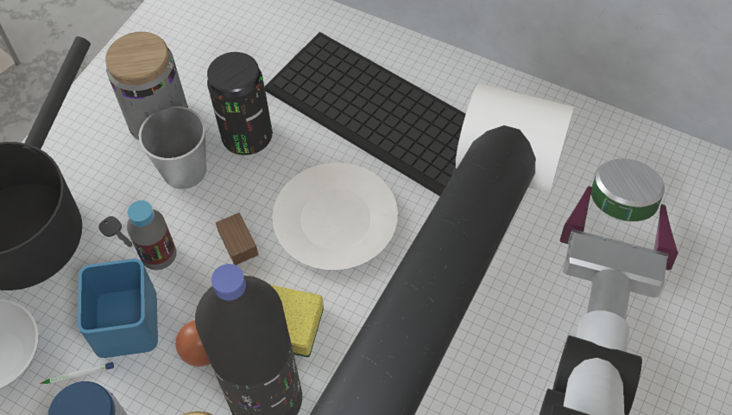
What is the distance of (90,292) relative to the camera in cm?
118.1

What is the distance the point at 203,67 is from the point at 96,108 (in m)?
0.166

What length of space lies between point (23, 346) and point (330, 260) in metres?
0.395

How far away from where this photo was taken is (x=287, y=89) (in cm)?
136.7

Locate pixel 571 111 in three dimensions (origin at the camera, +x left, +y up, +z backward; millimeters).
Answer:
(-190, 89, -876)

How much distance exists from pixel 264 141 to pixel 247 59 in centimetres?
13.1

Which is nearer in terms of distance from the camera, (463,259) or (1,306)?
(463,259)

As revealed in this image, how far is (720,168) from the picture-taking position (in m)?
1.298

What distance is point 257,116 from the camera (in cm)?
126.3

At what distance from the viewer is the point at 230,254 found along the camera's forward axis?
121.8cm

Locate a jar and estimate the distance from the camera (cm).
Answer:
(239, 103), 122.4 cm

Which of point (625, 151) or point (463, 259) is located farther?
point (625, 151)

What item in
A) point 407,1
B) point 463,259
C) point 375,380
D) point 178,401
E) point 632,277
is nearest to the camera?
point 375,380

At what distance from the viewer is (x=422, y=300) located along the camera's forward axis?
2.329ft

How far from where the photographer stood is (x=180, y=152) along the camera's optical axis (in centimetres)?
132.7

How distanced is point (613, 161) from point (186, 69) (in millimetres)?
635

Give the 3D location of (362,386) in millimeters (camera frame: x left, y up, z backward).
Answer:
(2, -122, -650)

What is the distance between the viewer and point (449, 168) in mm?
1288

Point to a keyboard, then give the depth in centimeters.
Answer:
(373, 110), 134.3 centimeters
